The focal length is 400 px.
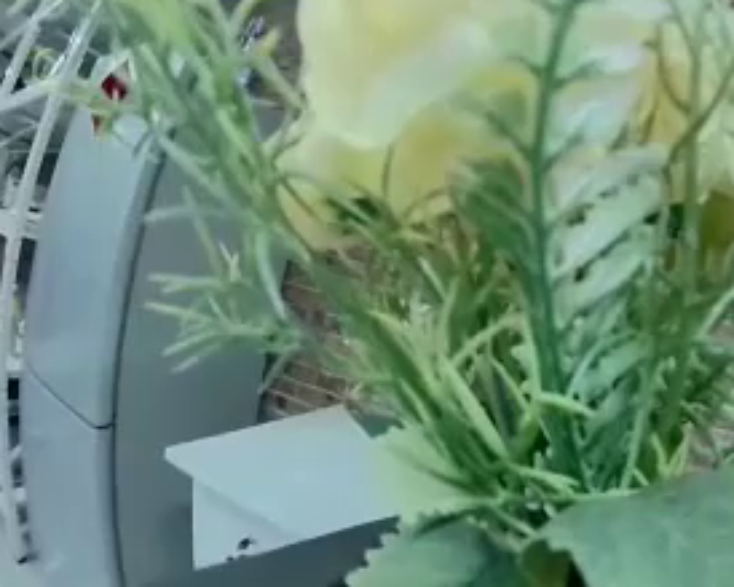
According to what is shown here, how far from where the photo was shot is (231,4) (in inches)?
73.09

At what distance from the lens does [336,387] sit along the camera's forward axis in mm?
1278

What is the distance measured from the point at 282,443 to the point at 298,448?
0.133ft

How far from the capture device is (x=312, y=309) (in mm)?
1350

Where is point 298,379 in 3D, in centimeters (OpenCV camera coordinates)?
(-22.2, 26.7, 135.1)

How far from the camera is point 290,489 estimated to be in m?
0.70

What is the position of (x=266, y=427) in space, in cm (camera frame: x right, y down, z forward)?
(-24.0, 29.9, 96.5)

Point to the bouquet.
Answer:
(502, 138)

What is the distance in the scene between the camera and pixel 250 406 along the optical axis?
131.0 centimetres

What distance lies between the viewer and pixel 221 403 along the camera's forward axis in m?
1.20

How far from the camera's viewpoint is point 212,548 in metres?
0.74

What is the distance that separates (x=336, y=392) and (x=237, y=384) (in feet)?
0.95

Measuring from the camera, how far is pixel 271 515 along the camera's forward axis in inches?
24.43
